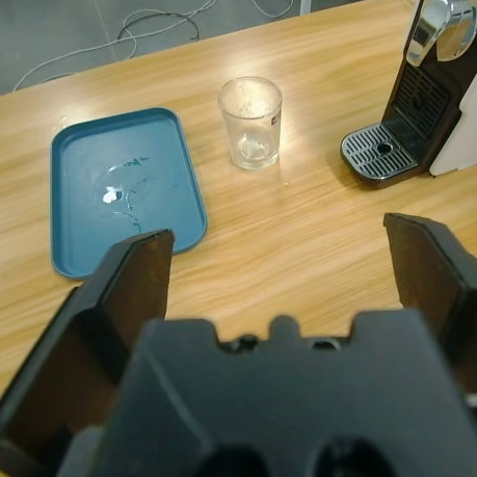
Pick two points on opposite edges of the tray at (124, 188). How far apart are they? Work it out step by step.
True size ≈ 17.5 cm
Edges: (50, 208), (194, 170)
Size in the image = sqrt((194 - 50)^2 + (208 - 170)^2) = 149 px
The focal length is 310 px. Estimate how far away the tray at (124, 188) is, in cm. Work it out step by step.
Distance from the camera = focal length * true size / size in the image = 310 * 17.5 / 149 = 36.4 cm
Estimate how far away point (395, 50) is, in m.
0.52
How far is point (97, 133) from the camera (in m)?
0.43
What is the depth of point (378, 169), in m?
0.37
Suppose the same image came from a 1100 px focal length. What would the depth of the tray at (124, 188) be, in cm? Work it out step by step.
Distance from the camera = focal length * true size / size in the image = 1100 * 17.5 / 149 = 129.2 cm
